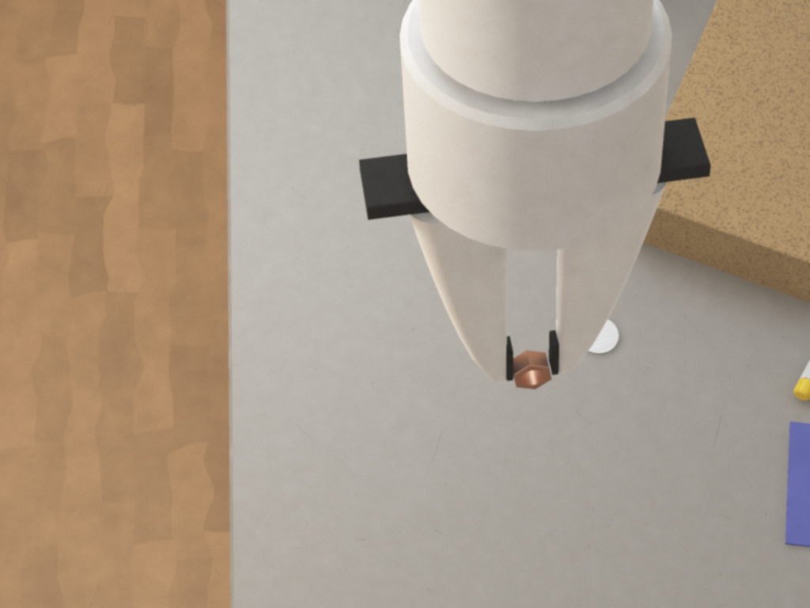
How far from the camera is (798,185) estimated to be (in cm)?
102.0

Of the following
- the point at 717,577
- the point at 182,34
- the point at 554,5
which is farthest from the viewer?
the point at 182,34

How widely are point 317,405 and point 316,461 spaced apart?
0.032 metres

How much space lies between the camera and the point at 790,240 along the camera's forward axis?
1005 millimetres

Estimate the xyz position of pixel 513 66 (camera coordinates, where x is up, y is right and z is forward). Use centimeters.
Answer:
(6.4, 2.9, 50.4)

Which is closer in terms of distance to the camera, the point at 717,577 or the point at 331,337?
the point at 717,577

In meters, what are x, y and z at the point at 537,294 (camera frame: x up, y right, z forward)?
(0.005, 0.074, 1.039)

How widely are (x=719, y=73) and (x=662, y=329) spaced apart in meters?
0.151

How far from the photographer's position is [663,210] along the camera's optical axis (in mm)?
1016

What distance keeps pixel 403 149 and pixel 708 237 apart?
0.187 meters

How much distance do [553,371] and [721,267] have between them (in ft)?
1.340

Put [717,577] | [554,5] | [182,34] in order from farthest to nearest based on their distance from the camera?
[182,34], [717,577], [554,5]

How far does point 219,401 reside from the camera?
1820mm

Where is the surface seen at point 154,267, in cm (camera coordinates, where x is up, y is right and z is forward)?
(3.6, -25.3, 189.0)

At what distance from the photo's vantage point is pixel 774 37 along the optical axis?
1.067 meters

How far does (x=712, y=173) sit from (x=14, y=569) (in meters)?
0.949

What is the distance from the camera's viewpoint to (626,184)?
0.542m

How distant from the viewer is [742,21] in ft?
3.517

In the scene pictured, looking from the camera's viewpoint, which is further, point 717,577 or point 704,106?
point 704,106

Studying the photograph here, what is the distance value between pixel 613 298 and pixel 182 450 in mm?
1220

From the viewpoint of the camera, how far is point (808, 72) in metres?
1.055

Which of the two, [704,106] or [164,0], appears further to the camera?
[164,0]

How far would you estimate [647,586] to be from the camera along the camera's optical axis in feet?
3.147
